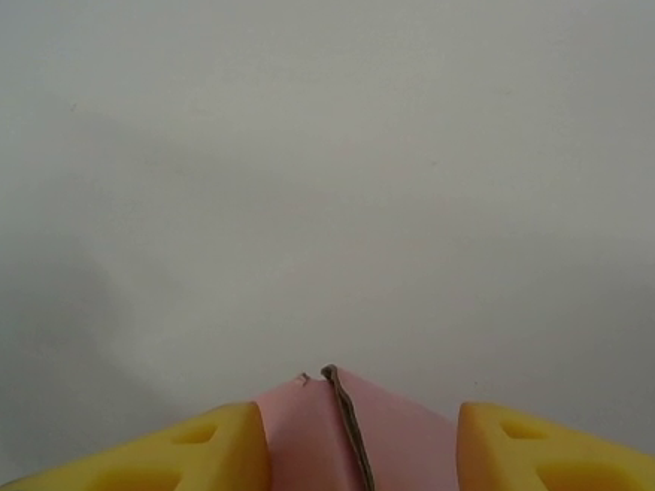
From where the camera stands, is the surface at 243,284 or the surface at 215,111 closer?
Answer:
The surface at 243,284.
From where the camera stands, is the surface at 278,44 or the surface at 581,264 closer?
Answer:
The surface at 581,264.
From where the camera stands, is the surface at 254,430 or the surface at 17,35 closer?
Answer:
The surface at 254,430.
